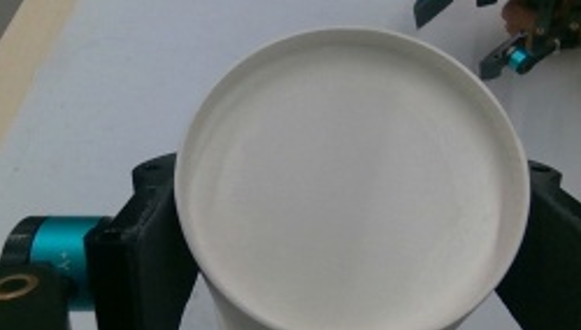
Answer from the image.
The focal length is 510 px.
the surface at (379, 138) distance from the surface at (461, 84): 17 mm.
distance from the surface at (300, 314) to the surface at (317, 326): 3 mm.
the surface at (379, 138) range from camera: 86 mm.
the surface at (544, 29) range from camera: 365 mm.
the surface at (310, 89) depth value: 89 mm.
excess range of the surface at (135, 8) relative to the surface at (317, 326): 447 mm.
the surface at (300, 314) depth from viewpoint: 73 mm.
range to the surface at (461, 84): 87 mm.
